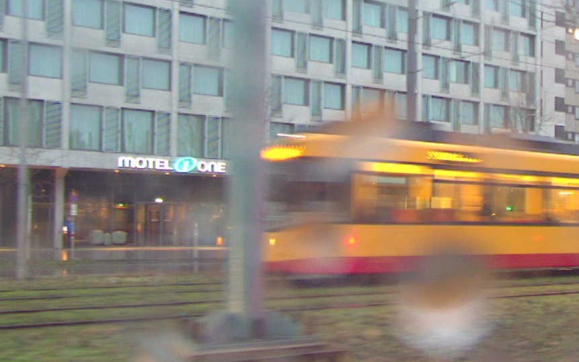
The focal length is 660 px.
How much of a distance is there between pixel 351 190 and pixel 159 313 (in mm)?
6131

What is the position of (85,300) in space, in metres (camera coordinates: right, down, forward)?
(-3.14, 1.78, 10.41)

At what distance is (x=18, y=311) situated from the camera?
897cm

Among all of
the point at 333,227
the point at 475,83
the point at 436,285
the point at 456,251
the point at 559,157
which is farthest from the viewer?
the point at 475,83

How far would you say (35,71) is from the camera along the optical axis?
117 feet

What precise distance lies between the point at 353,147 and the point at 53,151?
25.5 m

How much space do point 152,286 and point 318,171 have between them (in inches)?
203

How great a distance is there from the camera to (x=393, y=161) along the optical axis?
14.0 metres

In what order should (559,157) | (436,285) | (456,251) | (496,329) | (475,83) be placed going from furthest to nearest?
(475,83) > (559,157) > (456,251) > (436,285) > (496,329)

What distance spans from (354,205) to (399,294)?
3849 mm

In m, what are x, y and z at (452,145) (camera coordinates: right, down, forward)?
(3.68, -0.77, 14.74)

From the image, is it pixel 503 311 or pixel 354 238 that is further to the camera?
pixel 354 238

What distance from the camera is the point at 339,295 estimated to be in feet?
35.4

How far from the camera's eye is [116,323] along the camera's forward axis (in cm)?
806

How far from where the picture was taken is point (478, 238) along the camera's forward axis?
14.9 m

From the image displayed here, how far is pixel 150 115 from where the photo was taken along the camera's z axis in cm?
3797

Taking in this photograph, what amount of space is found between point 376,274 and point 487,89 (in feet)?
123

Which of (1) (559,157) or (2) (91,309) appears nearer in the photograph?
(2) (91,309)

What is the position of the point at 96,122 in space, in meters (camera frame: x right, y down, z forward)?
(-10.32, -2.98, 36.65)

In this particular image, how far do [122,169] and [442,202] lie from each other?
2794 cm

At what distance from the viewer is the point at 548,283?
41.7 feet

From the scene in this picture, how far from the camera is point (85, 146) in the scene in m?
36.1

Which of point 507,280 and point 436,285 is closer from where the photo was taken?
point 436,285
